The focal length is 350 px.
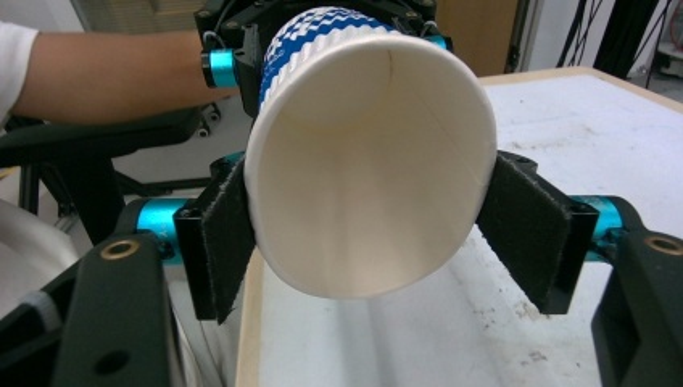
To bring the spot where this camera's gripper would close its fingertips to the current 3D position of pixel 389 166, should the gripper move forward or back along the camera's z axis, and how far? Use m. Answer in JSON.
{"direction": "forward", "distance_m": 0.033}

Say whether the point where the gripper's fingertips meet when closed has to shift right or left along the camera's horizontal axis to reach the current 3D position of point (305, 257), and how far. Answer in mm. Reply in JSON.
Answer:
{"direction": "left", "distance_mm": 20}

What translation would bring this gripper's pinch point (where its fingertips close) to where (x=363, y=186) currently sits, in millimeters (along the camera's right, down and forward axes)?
(0, -9, 35)

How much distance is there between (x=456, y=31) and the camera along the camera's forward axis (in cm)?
179.2

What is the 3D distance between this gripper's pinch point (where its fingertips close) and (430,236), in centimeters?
2.5

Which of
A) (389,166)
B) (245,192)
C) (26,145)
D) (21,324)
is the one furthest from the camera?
(26,145)

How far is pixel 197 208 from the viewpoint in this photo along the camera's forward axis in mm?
74

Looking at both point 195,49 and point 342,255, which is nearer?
point 342,255

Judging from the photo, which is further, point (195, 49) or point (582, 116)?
point (582, 116)

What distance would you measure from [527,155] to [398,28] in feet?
0.937

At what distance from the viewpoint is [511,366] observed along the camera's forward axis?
198 mm

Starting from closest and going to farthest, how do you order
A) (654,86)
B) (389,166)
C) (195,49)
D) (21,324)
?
1. (21,324)
2. (389,166)
3. (195,49)
4. (654,86)

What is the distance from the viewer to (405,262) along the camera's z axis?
4.75 inches

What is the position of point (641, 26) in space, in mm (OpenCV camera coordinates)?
(986, -545, 1143)

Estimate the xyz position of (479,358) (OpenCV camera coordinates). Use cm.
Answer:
(8.1, 9.7, 20.4)

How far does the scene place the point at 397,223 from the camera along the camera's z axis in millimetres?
132

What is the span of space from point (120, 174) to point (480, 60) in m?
1.868

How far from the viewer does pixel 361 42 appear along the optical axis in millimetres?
79

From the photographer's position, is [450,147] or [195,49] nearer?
[450,147]

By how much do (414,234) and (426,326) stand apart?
0.125 m

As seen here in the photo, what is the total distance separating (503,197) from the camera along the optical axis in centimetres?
9.8

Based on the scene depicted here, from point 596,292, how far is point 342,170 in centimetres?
20.3

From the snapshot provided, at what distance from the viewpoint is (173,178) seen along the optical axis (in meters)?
1.711

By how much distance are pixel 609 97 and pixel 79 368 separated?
0.616m

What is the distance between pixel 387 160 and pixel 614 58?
4.927 ft

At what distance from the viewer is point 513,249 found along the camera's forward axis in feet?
0.308

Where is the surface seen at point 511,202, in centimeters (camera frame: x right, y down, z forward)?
(4.6, 0.3, 9.4)
